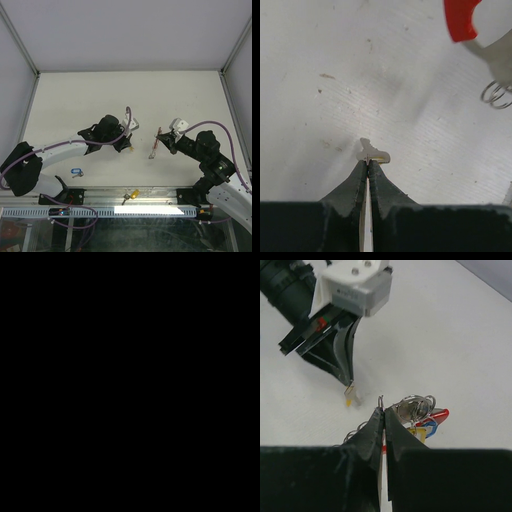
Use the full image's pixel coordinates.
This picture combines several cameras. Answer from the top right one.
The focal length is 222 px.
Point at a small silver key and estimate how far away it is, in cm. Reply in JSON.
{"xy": [372, 151], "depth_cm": 22.4}
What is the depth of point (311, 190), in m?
0.216
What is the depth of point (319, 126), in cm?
21.8
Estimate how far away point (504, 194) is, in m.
0.245
